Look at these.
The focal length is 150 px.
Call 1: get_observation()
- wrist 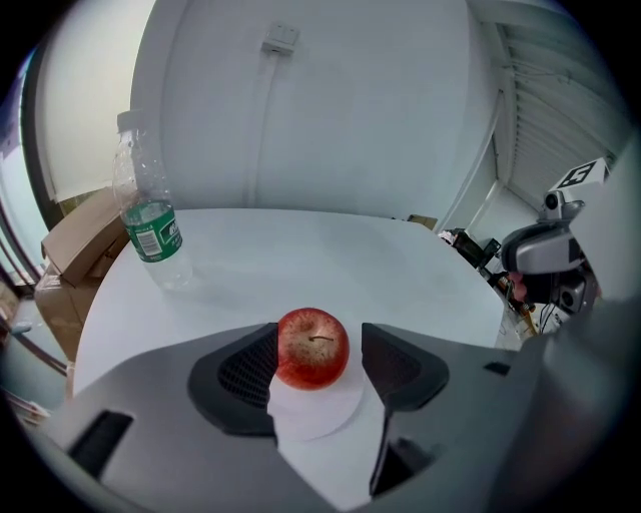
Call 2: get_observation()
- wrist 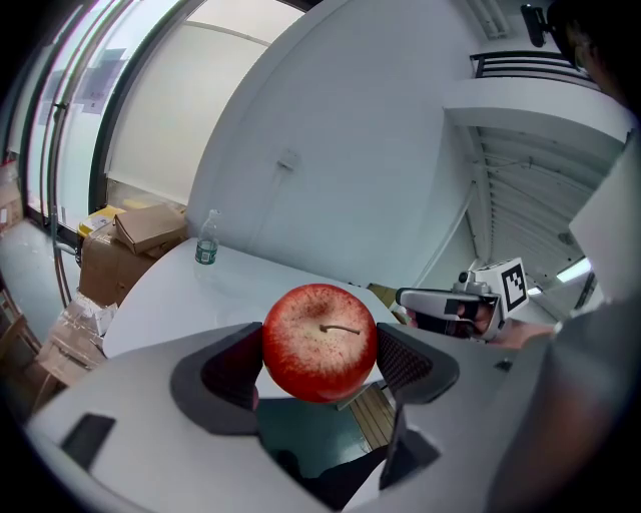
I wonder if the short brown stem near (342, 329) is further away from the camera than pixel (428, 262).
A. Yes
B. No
B
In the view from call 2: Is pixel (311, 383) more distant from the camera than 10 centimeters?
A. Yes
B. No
B
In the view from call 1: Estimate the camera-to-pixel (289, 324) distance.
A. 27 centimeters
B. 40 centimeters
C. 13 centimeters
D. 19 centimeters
C
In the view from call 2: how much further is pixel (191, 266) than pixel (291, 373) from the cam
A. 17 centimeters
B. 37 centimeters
B
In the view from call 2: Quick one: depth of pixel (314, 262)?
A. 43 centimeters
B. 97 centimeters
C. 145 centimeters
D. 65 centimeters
B
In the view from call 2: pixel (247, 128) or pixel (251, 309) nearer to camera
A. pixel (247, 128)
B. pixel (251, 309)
B
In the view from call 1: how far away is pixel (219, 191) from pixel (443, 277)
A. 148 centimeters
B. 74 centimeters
B
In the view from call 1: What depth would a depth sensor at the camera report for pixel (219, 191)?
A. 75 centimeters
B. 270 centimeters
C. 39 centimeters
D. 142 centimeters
C
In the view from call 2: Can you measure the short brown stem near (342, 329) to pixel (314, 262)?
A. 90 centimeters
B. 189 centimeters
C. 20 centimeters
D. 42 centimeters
A
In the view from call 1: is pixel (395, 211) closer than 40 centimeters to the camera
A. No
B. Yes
A
